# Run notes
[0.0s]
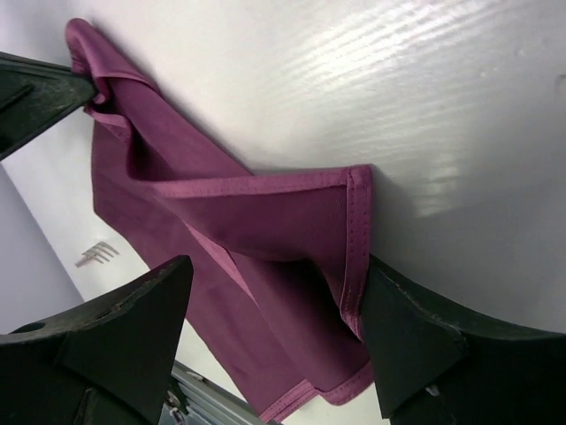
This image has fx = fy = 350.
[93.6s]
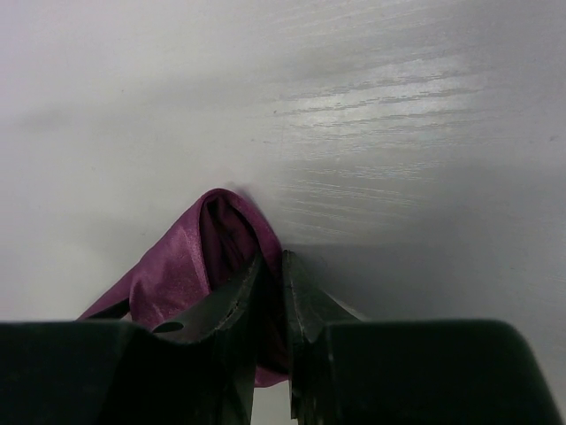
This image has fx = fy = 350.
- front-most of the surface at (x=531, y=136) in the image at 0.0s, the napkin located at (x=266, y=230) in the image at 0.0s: the surface at (x=531, y=136) in the image at 0.0s
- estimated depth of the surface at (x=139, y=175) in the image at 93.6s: 7.7 in
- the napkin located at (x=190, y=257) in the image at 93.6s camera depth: 6.2 in
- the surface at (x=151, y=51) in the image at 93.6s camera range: 6.3 in
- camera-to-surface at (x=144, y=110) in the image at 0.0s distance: 7.9 in
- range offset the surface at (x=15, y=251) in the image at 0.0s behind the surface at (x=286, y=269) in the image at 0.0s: 19.8 in
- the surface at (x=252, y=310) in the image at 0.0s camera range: 9.0 in
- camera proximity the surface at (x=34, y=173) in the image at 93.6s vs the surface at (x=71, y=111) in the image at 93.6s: the surface at (x=71, y=111) in the image at 93.6s
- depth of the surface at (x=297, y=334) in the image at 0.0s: 6.5 in
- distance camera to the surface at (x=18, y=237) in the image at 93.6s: 14.4 in
